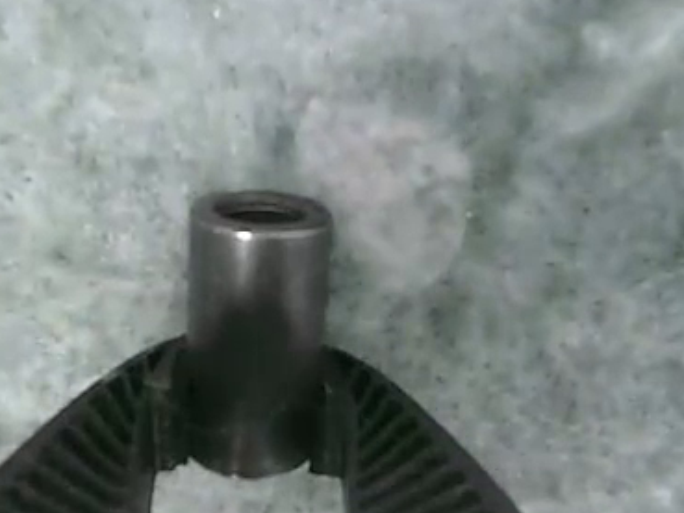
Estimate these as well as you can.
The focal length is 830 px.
**distance from camera to the dark sleeve located at [256, 310]? Give it in mm. Return JSON.**
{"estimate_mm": 109}

**What is the Euclidean distance between the spot at [646, 293] and the dark sleeve located at [256, 310]? Give it in mm. Return JSON.**
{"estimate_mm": 64}

**What's the depth to the spot at [646, 375]? Give it in mm. Return JSON.**
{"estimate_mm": 136}

**Given the spot at [373, 41] and the spot at [32, 460], return the one farther from the camera. Return JSON.**
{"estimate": "spot at [373, 41]"}

**For this image, is the spot at [206, 23] less than 70 mm away from the camera? Return JSON.**
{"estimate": false}

